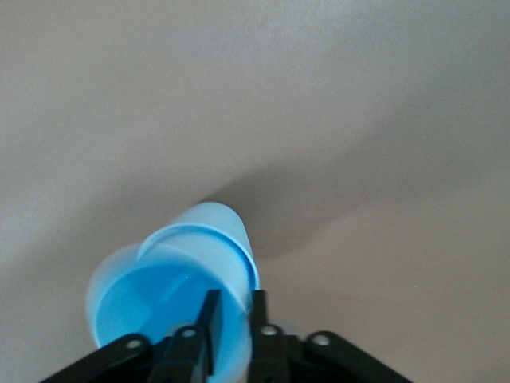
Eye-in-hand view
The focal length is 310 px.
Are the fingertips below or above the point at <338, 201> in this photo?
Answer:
below
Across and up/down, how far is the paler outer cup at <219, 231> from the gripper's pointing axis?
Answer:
left: 1.1 cm, up: 3.5 cm
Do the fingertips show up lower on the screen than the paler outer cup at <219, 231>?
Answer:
yes
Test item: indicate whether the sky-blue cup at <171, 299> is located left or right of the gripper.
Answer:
left
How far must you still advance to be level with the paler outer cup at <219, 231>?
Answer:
1.8 cm
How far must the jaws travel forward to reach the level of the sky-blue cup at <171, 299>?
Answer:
1.5 cm
